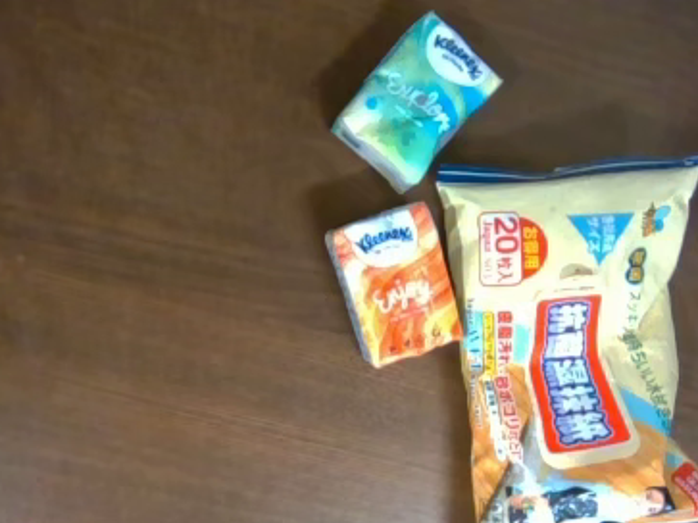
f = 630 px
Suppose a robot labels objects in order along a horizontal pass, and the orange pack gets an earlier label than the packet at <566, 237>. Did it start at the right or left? left
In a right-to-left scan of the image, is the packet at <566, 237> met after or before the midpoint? before
